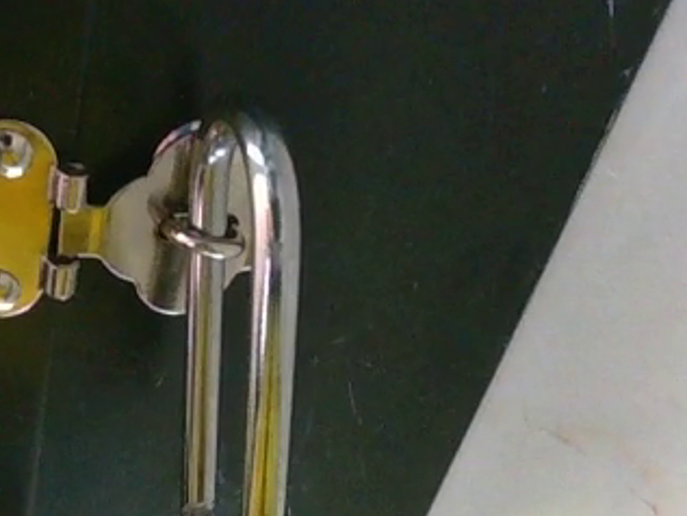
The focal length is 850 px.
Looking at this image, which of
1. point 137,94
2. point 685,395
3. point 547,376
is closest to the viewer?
point 137,94

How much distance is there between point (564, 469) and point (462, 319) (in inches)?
1.01

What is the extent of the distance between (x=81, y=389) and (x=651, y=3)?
0.083 m

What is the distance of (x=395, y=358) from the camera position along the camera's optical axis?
127mm

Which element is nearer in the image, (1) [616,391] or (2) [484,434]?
(1) [616,391]

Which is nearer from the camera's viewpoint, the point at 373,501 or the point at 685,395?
the point at 685,395

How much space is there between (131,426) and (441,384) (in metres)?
0.051

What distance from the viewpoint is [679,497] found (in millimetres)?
105

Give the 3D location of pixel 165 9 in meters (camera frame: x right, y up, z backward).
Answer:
(-0.017, 0.023, -0.080)

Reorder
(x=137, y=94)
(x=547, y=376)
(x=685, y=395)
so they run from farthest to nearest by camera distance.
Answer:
(x=547, y=376) > (x=685, y=395) > (x=137, y=94)

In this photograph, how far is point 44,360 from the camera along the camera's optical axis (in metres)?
0.094

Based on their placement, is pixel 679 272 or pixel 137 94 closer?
pixel 137 94

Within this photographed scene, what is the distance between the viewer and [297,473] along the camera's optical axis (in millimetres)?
132

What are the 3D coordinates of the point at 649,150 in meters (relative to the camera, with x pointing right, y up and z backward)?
(0.038, 0.013, -0.113)

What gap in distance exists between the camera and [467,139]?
11.0cm

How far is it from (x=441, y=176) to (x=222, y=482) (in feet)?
0.167

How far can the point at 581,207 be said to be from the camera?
123 mm

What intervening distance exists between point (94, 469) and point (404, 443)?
0.173ft

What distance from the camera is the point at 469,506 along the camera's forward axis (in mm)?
140

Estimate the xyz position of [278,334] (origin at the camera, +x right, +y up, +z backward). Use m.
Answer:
(-0.006, -0.007, -0.074)

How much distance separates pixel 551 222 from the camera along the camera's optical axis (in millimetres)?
125

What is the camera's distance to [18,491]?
0.103 meters

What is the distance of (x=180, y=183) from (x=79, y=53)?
15 millimetres
